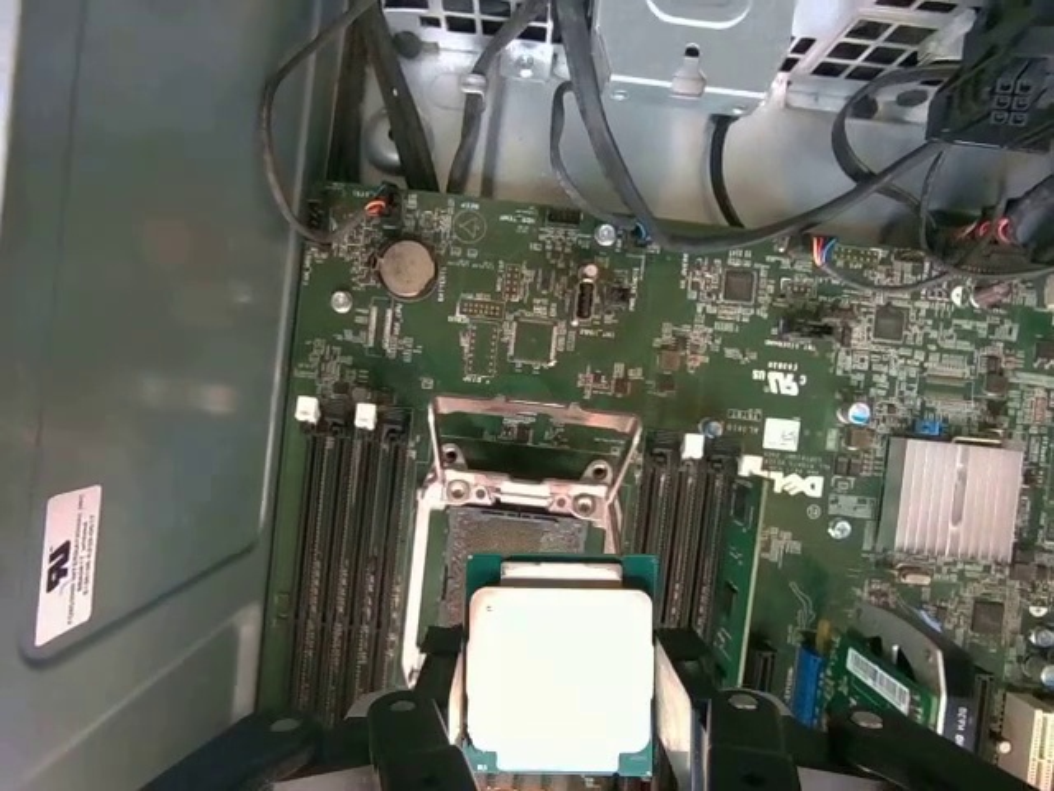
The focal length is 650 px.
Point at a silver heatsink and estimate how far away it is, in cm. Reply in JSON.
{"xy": [949, 498], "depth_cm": 23.5}
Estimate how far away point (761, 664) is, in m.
0.238
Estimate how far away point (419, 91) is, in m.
0.260
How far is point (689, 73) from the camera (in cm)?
16.1
